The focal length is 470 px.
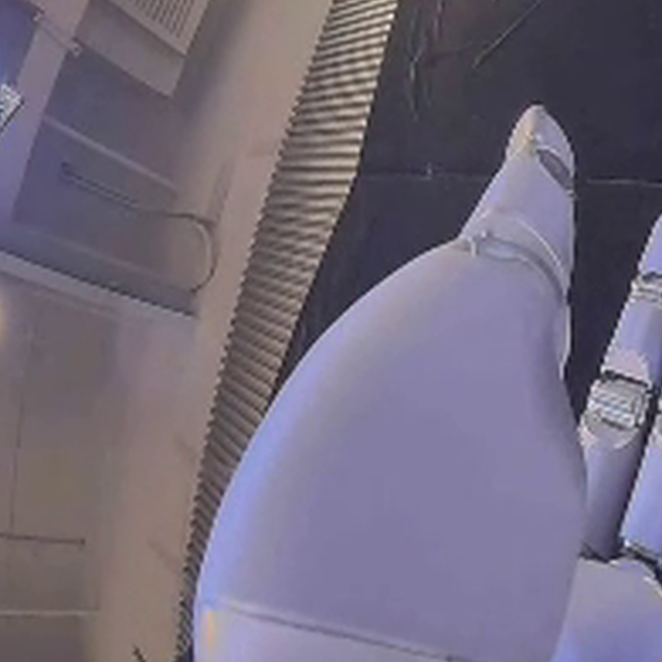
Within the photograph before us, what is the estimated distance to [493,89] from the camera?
87.1cm

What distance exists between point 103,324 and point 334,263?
1181 millimetres

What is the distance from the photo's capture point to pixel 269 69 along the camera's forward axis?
1.88 m

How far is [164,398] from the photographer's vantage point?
189.7 centimetres

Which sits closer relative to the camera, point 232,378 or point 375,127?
point 375,127

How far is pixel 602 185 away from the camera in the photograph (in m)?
0.66

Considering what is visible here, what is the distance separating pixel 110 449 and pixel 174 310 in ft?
1.69

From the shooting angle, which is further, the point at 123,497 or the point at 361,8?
the point at 123,497

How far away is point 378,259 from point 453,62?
1.351 ft

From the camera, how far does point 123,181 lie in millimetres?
1977

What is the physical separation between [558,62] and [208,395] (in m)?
1.51

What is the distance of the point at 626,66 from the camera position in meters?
0.64

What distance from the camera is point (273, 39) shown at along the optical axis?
1.90 meters

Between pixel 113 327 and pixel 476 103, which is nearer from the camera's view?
pixel 476 103

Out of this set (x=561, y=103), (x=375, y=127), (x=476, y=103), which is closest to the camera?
(x=561, y=103)

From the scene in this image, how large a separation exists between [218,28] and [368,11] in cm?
86.5

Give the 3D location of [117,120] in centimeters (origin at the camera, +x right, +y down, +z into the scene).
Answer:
(-96.8, -67.9, 190.8)

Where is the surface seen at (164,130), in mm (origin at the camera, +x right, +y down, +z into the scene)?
(-780, -678, 2013)

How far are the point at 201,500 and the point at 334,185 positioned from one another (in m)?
1.05

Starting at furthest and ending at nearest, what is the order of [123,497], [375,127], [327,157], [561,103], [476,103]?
[123,497] > [327,157] > [375,127] > [476,103] > [561,103]

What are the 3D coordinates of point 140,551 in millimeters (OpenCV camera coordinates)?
(-812, 697, 1831)

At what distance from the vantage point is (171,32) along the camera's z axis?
1.92 metres

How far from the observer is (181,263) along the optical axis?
1955 millimetres
